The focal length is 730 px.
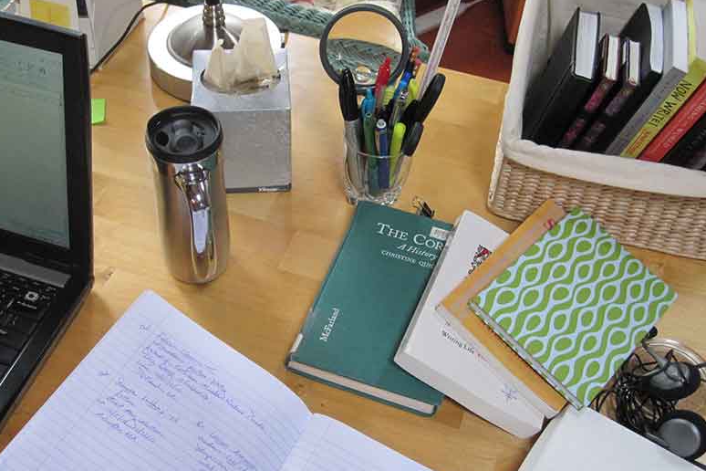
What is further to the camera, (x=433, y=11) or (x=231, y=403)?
(x=433, y=11)

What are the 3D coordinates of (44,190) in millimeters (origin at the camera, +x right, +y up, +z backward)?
(-294, 43, -688)

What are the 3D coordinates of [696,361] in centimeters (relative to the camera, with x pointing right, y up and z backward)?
(36, -13, -78)

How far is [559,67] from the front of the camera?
2.82ft

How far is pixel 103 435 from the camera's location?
653 millimetres

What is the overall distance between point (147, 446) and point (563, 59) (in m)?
0.61

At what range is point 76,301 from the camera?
28.9 inches

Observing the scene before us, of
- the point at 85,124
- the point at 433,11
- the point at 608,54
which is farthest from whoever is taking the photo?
the point at 433,11

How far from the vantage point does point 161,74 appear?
0.97 meters

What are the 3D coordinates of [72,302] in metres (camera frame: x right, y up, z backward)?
(-0.28, -0.07, -0.73)

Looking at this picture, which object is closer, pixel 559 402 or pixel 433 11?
pixel 559 402

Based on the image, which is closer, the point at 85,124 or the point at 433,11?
the point at 85,124

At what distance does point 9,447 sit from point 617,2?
2.85 ft

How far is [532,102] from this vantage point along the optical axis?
923 millimetres

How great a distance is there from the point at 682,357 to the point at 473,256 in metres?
0.24

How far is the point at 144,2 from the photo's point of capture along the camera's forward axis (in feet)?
3.65

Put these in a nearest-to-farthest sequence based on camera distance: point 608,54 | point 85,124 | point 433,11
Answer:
point 85,124, point 608,54, point 433,11

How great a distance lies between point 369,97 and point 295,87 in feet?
0.81

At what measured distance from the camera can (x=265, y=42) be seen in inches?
31.5

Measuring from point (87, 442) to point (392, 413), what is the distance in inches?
11.2

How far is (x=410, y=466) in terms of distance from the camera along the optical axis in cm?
67

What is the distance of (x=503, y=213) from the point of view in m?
0.89

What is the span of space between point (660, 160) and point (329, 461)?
1.65 ft
